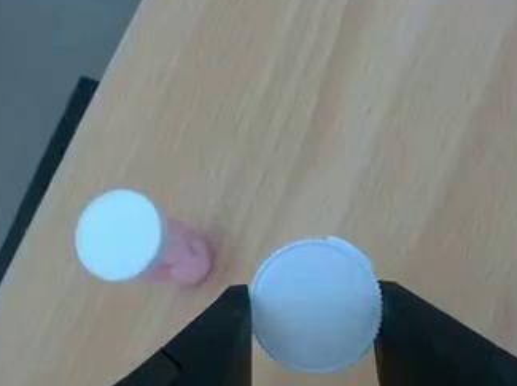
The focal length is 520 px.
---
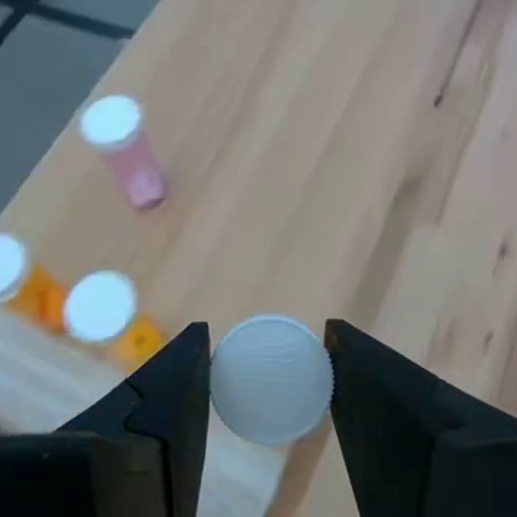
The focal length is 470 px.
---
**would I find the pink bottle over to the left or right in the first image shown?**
left

